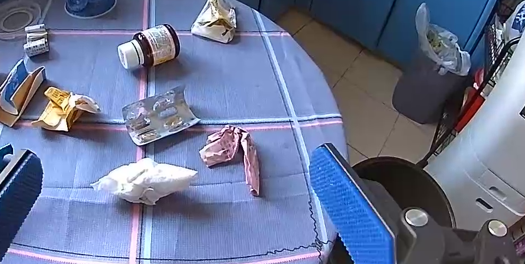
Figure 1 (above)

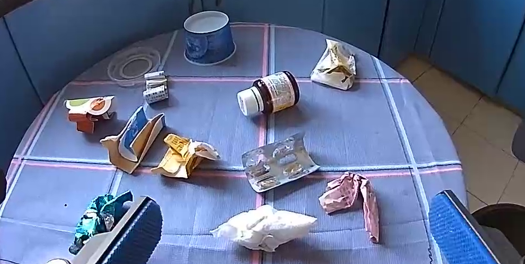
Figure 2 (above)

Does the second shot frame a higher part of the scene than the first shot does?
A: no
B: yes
B
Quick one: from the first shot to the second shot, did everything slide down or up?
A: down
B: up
A
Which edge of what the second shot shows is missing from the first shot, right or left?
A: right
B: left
B
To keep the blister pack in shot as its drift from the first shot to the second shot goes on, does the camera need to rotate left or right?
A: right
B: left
A
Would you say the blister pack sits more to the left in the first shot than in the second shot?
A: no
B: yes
B
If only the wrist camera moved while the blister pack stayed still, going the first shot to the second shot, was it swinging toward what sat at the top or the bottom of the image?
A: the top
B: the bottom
A
